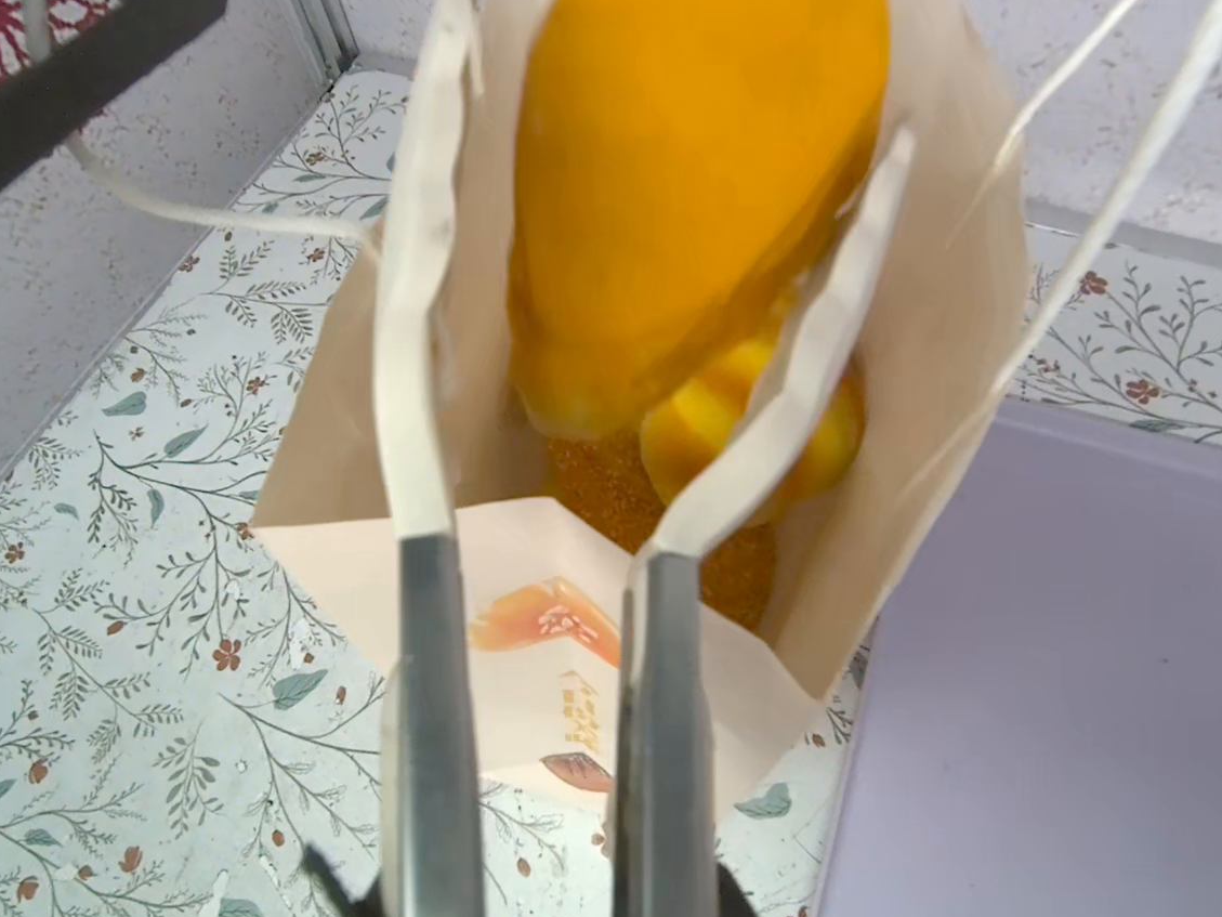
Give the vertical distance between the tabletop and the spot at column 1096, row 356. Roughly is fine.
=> 0 cm.
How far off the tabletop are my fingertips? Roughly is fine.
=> 28 cm.
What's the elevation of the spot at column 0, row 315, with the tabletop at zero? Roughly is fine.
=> 3 cm.
